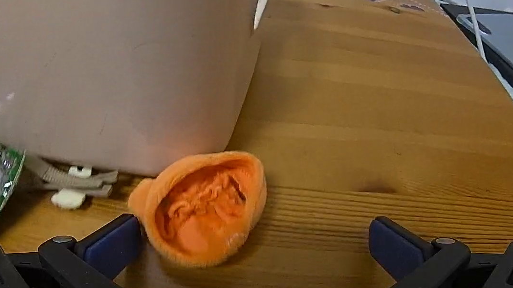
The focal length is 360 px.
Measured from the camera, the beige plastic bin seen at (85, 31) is 10.2 centimeters away.
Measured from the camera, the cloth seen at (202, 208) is 14.4 centimeters away.
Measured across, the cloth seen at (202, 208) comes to 5.3 centimeters.
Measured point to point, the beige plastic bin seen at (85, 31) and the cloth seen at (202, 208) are 8.3 centimeters apart.
